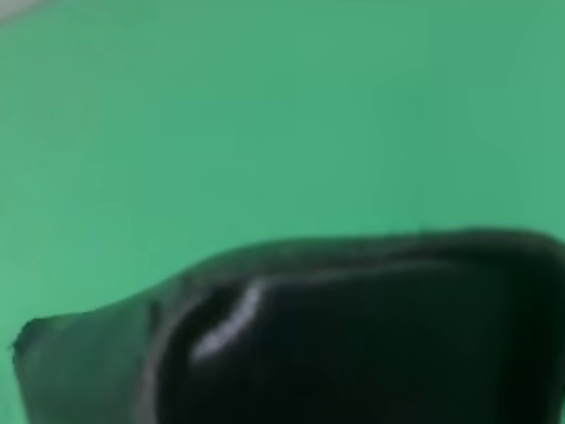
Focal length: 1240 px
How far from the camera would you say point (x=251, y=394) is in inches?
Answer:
Depth: 3.0in.
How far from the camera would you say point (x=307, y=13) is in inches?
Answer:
Depth: 15.7in.
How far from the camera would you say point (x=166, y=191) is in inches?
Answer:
Depth: 15.9in.
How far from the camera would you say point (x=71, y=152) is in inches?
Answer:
Depth: 17.0in.
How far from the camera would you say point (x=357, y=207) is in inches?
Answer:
Depth: 14.3in.
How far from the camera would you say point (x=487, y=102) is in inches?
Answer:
Depth: 13.9in.
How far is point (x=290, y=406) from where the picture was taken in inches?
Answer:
Point (x=290, y=406) sits about 3.1in away.
